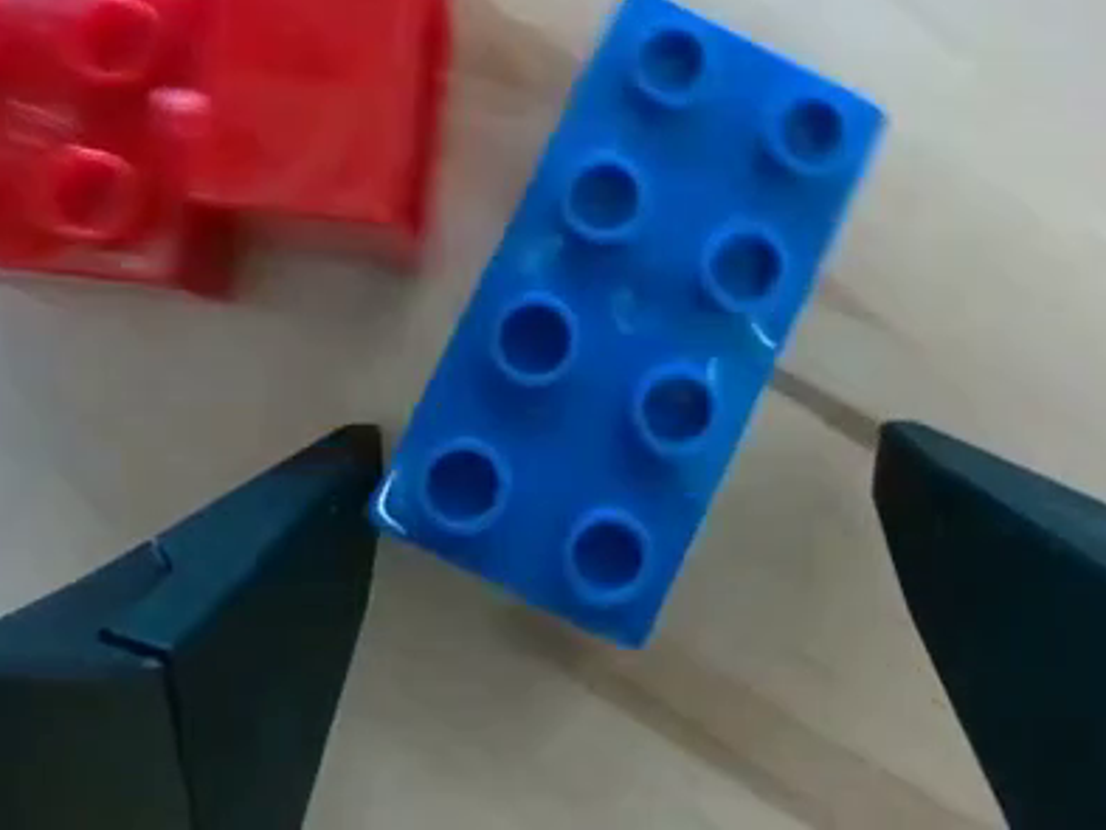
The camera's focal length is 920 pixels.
Give your best guess for how wide the blue block is. I need it in meters. Tell me briefly.
Answer: The span of the blue block from edge to edge is 0.028 m.
So how far away from us is the blue block in this picture, in meters? Tell me briefly.
Answer: The blue block is at a depth of 0.087 m.
What's the physical length of the blue block, in meters? Tell me briefly.
Answer: The physical length of the blue block comes to roughly 0.056 m.
